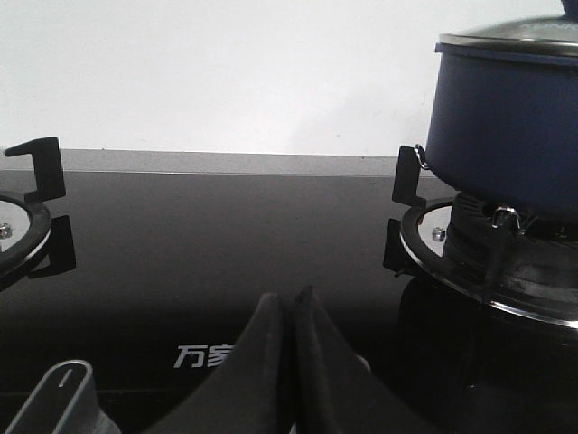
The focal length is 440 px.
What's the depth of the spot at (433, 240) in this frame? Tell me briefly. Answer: Roughly 0.330 metres.
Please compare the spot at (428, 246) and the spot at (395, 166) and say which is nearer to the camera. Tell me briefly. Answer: The spot at (428, 246) is nearer the lens.
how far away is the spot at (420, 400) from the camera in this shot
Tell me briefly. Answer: Roughly 0.209 metres.
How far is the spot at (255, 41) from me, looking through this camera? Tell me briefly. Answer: That's 0.504 metres.
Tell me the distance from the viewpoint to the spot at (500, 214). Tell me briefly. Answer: It's about 0.251 metres away.
